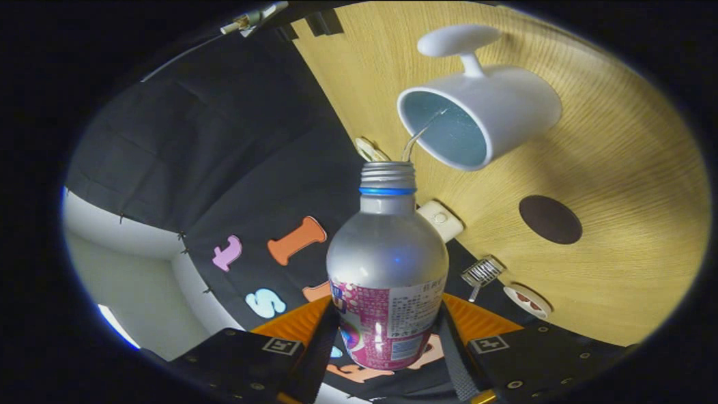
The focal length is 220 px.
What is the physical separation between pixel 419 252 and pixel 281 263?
73.4 cm

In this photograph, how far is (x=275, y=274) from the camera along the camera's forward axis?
28.69 inches

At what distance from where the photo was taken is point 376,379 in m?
0.586

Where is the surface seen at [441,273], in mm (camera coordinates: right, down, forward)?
(41, 40, 100)

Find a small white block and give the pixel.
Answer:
(440,219)

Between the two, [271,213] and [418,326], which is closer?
[418,326]

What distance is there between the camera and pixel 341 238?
109mm

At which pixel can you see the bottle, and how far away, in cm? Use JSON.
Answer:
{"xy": [385, 272], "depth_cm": 9.3}

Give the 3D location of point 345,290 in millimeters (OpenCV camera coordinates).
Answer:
(-7, 49, 100)

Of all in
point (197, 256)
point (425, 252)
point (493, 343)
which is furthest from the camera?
point (197, 256)

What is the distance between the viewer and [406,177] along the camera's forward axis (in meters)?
0.105

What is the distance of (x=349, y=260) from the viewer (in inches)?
3.92

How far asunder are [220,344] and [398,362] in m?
0.106

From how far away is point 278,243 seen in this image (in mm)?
738

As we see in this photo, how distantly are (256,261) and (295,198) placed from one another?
1.011 feet

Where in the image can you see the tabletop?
(620, 169)

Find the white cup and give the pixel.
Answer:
(483,119)

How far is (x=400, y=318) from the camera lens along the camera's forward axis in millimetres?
95

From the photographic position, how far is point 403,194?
0.105 metres

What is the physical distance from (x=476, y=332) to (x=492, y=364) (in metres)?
0.034

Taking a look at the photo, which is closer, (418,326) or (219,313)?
(418,326)
